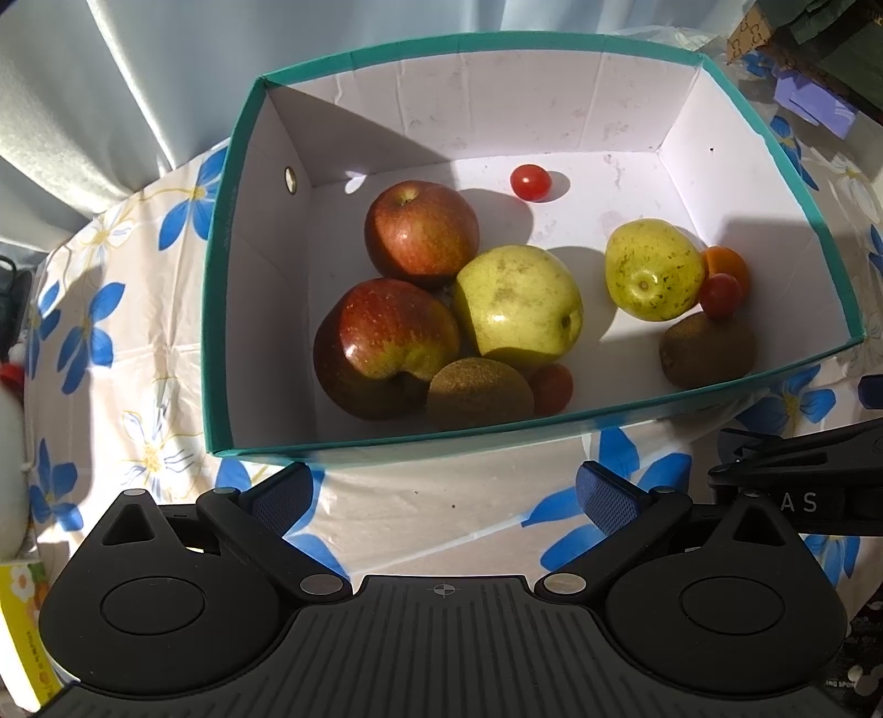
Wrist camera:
Side to side, the width of the smooth yellow-green pear at x=516, y=302 is about 5.9 cm.
Judging by eye, the cherry tomato at x=531, y=183 is 24.3 cm from the camera.
In the comparison between the teal box at x=636, y=128 and the smooth yellow-green pear at x=516, y=302, the closer to the camera is the smooth yellow-green pear.
